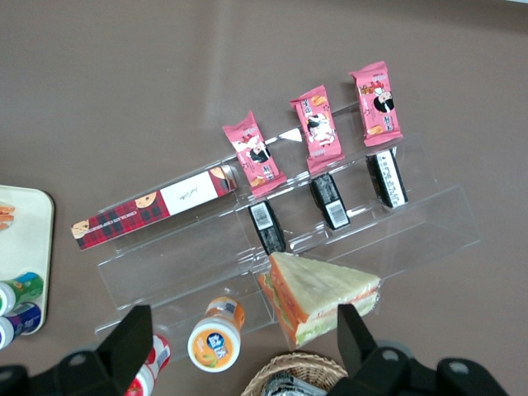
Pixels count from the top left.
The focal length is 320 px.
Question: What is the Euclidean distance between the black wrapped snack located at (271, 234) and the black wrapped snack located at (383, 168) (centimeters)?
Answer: 16.7

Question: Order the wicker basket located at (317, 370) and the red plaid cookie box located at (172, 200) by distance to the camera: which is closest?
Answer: red plaid cookie box

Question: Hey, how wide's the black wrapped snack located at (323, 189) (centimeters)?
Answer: 3.1

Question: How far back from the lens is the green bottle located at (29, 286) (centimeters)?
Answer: 54.7

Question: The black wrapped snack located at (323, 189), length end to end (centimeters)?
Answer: 7.1

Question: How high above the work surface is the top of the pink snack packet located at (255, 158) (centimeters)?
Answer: 6.7

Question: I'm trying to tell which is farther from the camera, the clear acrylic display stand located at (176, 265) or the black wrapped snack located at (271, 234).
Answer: clear acrylic display stand

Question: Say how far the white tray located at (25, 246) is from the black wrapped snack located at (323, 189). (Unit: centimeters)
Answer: 54.7

